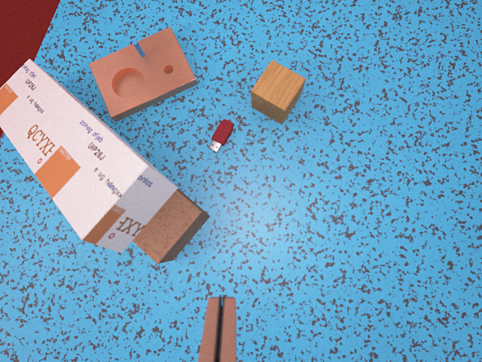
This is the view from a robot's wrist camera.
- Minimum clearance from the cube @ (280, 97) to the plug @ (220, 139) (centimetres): 2.0 cm
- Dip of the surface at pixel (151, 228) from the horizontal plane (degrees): 0 degrees
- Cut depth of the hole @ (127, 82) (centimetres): 0.6 cm
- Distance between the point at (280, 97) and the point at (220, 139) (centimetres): 5.4 cm
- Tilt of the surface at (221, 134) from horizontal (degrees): 0 degrees
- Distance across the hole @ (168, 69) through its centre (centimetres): 0.8 cm
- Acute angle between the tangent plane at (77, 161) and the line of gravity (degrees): 68 degrees
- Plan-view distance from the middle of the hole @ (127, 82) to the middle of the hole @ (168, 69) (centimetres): 3.3 cm
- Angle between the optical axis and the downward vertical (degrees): 11 degrees
